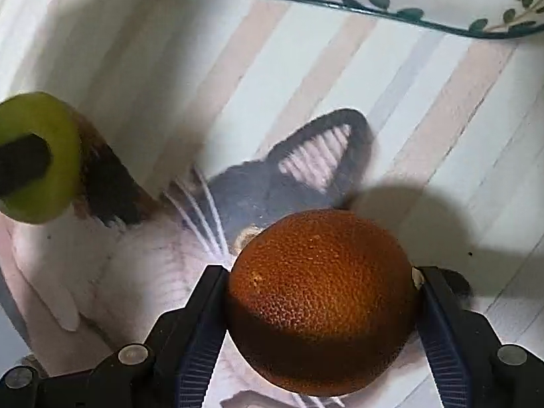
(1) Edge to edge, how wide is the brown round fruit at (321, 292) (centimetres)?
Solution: 4.7 centimetres
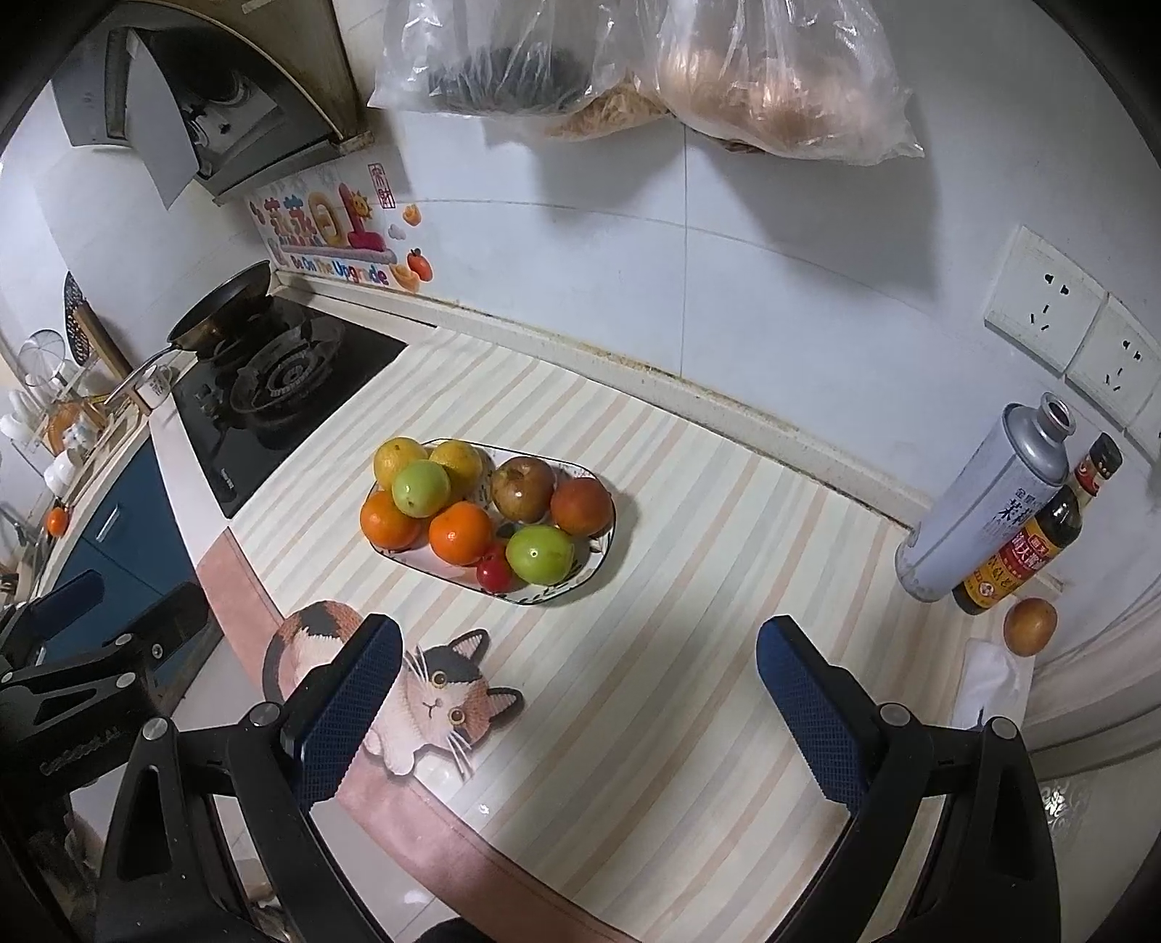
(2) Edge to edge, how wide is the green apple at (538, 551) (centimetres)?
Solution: 5.9 centimetres
